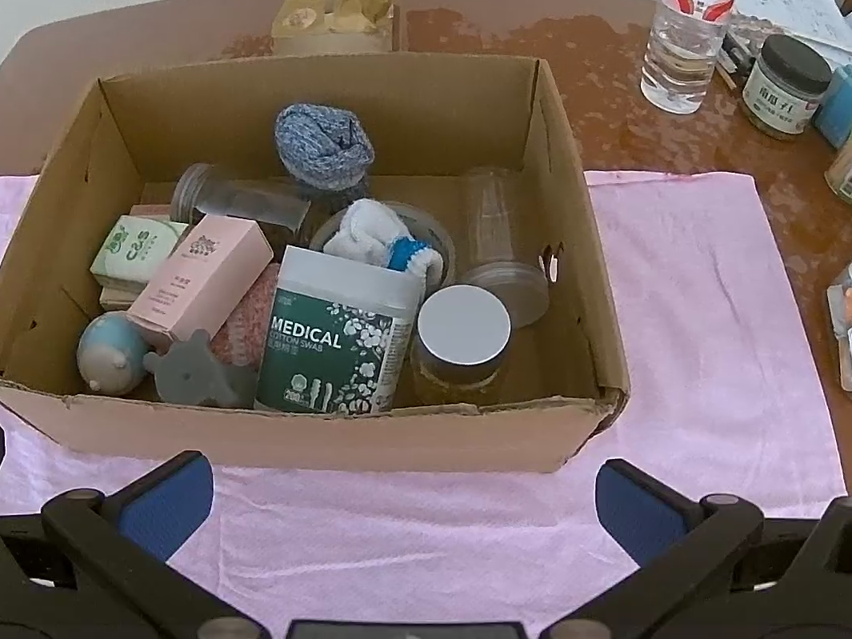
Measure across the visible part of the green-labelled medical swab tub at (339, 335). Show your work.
Physical size ≈ 6.3 cm
Edge pixels: (268, 325), (404, 358)
Apparent size = √((404 − 268)² + (358 − 325)²) = 140 px
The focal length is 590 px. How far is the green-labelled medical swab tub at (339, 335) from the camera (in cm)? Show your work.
Distance from the camera = focal length × physical size ÷ apparent size = 590 × 6.3 ÷ 140 = 26.6 cm
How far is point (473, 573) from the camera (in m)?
0.278
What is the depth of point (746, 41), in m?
0.503
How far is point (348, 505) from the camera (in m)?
0.295
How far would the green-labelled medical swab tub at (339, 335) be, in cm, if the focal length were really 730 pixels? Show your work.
Distance from the camera = focal length × physical size ÷ apparent size = 730 × 6.3 ÷ 140 = 32.9 cm
